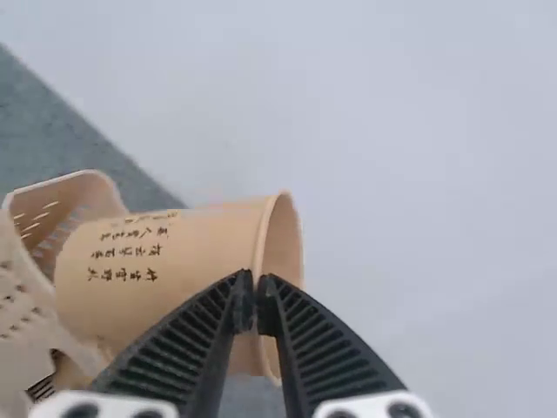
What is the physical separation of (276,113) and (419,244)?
0.811 feet

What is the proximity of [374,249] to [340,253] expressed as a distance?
0.047 m

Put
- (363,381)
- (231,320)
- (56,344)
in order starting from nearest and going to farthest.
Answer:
(363,381) → (231,320) → (56,344)

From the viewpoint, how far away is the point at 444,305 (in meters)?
0.542

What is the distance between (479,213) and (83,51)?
481 mm

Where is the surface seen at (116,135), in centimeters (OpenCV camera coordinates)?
(-19.8, -8.7, 49.5)

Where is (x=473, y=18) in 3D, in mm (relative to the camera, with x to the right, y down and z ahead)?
(189, -177, 376)

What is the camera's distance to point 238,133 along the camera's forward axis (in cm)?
47.7

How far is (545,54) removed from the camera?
1.211ft

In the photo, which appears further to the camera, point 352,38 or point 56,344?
point 352,38

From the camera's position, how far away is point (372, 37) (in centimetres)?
40.7

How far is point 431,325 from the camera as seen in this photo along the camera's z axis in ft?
1.866

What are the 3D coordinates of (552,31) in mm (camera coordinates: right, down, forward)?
(252, -158, 357)

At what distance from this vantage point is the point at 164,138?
48.8cm

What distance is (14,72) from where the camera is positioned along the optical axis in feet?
1.513

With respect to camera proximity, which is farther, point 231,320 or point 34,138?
point 34,138

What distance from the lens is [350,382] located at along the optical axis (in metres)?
0.085

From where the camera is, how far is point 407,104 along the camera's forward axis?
43.3cm

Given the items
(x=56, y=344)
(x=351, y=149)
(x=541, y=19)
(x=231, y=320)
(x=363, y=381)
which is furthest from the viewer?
(x=351, y=149)

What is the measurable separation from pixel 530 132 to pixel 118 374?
0.453m

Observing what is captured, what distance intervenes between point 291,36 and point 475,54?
183mm

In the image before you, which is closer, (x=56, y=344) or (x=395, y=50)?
(x=56, y=344)

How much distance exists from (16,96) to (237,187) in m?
0.273
